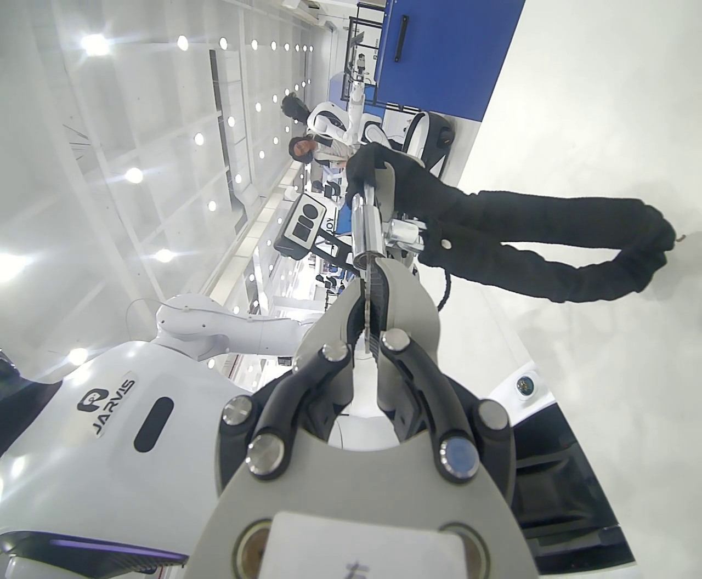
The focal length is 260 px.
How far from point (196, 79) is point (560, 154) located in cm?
531.0

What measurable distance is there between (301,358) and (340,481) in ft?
0.133

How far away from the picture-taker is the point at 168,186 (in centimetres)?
373.1

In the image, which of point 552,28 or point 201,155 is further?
point 201,155

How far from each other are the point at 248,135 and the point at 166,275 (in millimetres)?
3110

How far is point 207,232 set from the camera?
4591mm

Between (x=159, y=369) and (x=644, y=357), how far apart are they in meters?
0.569

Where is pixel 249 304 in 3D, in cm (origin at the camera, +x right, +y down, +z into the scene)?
(-207.5, 51.7, 507.1)

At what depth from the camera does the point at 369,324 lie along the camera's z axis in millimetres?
113

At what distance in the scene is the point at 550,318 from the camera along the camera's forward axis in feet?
1.060

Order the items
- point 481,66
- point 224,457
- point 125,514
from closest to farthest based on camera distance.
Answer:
point 224,457 → point 125,514 → point 481,66

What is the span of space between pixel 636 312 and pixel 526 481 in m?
0.638

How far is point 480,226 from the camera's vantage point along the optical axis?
7.47 inches

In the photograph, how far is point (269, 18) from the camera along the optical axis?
4.875 metres

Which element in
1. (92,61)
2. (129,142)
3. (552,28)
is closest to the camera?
(552,28)

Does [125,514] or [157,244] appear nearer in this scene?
[125,514]

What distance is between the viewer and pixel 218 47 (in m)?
4.043

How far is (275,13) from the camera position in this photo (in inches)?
195.67

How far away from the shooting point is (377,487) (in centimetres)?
5.2

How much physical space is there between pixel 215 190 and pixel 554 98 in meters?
5.286

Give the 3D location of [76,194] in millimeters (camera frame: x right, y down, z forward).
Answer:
(-3114, -921, 2631)

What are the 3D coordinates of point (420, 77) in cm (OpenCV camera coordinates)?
(23.7, -75.0, 95.5)

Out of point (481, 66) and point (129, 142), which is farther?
point (129, 142)
